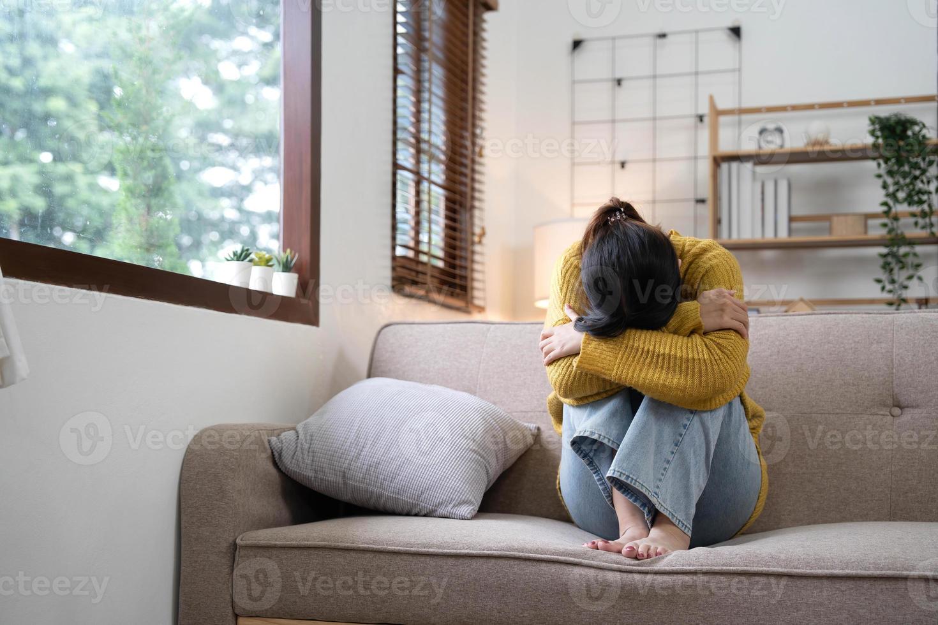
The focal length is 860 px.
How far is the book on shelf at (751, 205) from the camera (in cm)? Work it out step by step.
Endpoints: (749, 162), (749, 238)
Real size ≈ 30.7 cm
Size in the image = 238 - 162 = 76 px
Depth = focal length · real size / size in the image = 860 · 30.7 / 76 = 347.4 cm
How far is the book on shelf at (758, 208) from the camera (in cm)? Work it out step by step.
Endpoints: (757, 177), (757, 238)
Real size ≈ 24.4 cm
Size in the image = 238 - 177 = 61 px
Depth = focal length · real size / size in the image = 860 · 24.4 / 61 = 344.0 cm
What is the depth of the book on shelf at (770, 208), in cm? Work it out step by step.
Endpoints: (769, 179), (769, 238)
Real size ≈ 23.7 cm
Size in the image = 238 - 179 = 59 px
Depth = focal length · real size / size in the image = 860 · 23.7 / 59 = 345.5 cm
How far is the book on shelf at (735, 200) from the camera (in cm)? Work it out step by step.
Endpoints: (735, 162), (735, 238)
Real size ≈ 30.9 cm
Size in the image = 238 - 162 = 76 px
Depth = focal length · real size / size in the image = 860 · 30.9 / 76 = 349.7 cm
